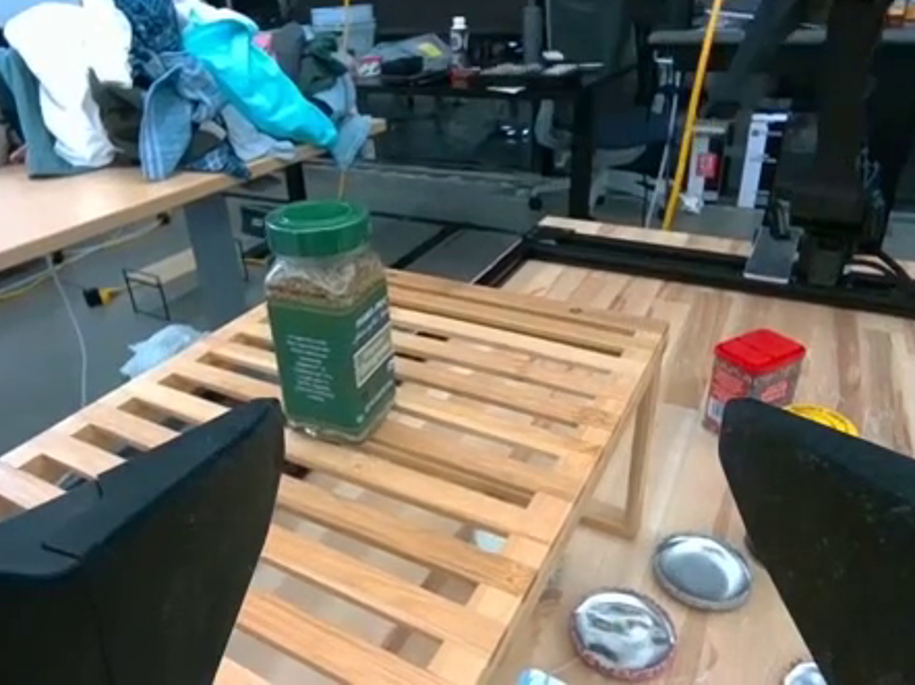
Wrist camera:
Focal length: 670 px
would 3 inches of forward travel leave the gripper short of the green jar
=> yes
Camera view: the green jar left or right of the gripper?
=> left
